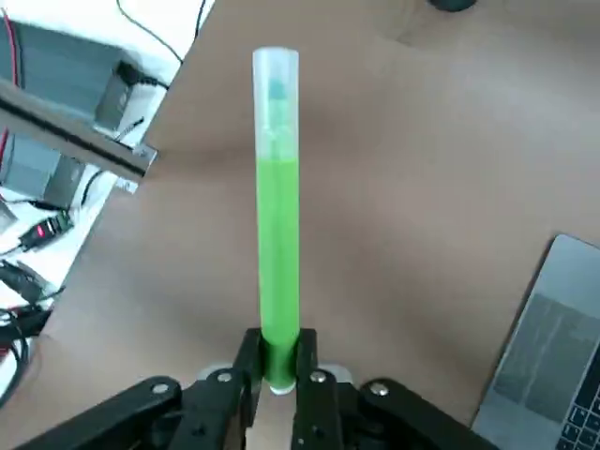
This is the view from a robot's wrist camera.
The actual length of the pen at (x=278, y=207) is close to 12.7 cm.
The estimated width of the pen at (x=278, y=207) is 1.5 cm.
